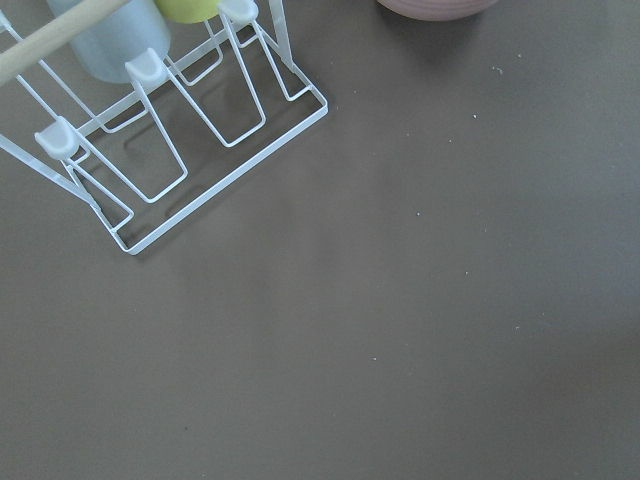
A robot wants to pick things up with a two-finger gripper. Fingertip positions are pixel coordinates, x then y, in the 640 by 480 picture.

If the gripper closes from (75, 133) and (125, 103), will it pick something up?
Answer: No

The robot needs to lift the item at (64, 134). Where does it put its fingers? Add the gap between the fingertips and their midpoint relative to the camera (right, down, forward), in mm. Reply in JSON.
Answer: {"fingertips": [[54, 178], [108, 135]], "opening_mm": 43, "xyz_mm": [-152, -55, 295]}

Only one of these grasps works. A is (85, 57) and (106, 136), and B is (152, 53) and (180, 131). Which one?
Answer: B

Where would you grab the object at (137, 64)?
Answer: [[139, 116], [166, 59]]

